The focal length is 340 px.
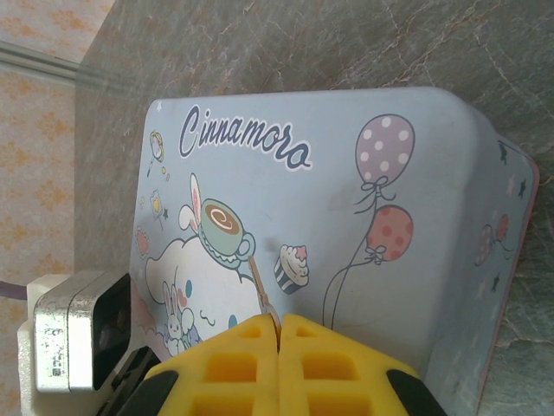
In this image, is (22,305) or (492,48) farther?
(22,305)

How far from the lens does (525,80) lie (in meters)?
0.122

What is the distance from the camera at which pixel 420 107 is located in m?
0.077

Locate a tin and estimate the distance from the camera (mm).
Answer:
(346, 173), 88 mm

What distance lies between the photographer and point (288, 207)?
0.335 ft

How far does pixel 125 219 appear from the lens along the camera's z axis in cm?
42.7

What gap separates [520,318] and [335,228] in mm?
85

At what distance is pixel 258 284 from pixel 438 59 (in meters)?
0.122

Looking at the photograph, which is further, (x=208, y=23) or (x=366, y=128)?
(x=208, y=23)

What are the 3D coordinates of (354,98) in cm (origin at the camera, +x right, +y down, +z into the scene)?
(1.9, -2.8, 8.9)

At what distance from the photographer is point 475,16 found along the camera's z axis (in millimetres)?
135

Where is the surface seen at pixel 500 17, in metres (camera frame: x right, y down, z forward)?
(0.085, -0.072, 0.129)

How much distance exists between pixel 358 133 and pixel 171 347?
137 mm

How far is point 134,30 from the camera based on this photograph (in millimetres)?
427

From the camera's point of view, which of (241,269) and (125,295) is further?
(125,295)

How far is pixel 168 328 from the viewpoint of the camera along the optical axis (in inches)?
6.46

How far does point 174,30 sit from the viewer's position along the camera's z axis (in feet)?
1.116

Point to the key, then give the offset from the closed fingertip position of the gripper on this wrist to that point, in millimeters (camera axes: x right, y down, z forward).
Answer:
(258, 279), offset (-8, -11, 17)

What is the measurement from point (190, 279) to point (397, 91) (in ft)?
0.359
